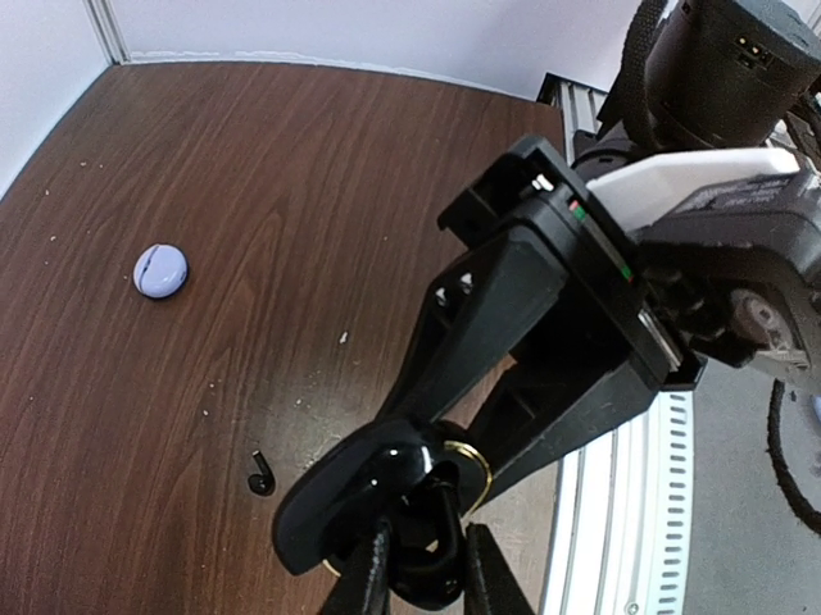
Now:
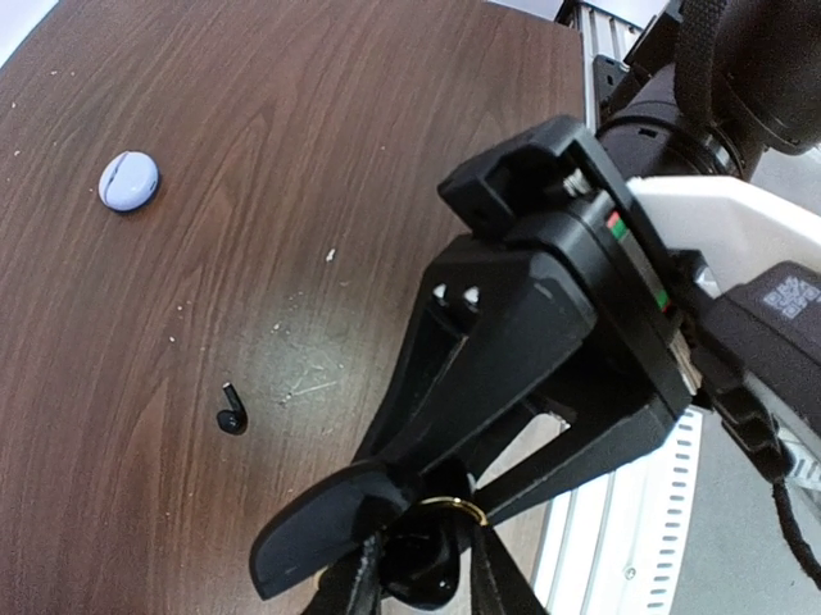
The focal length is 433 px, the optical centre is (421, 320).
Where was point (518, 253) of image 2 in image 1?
moved
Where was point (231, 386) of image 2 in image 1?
[260, 453]
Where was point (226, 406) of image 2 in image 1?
[256, 471]
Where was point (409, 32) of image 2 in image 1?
[404, 125]
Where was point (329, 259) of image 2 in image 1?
[342, 341]
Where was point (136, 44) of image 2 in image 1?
[158, 140]
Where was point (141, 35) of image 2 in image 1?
[162, 131]
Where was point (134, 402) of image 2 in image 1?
[171, 468]
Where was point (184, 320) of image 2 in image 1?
[215, 396]
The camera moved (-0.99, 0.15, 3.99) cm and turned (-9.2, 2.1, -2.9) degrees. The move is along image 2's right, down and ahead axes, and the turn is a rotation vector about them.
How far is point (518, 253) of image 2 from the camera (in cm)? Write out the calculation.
Match in image 1: it moved, so can't triangulate
Depth by eye ≈ 9.2 cm
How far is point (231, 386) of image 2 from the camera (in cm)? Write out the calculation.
Match in image 1: (260, 453)
Lens distortion: too large to triangulate
Depth by eye ≈ 25.6 cm
